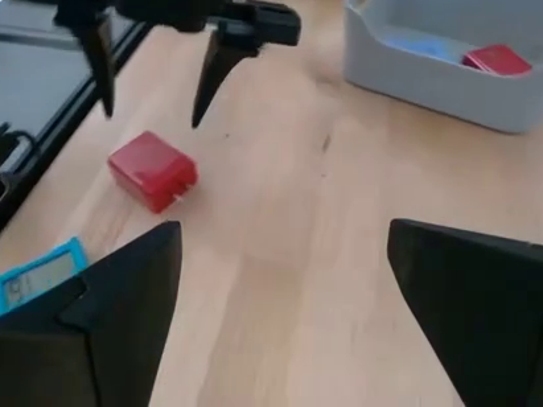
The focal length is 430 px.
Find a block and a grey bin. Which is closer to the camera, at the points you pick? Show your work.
Block: pixel (151, 169), depth ~ 33.2 cm
Grey bin: pixel (474, 33), depth ~ 45.9 cm
Comparison: 33.2 < 45.9
Answer: block
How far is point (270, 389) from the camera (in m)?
0.250
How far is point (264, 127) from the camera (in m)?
0.396
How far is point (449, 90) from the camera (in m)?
0.377
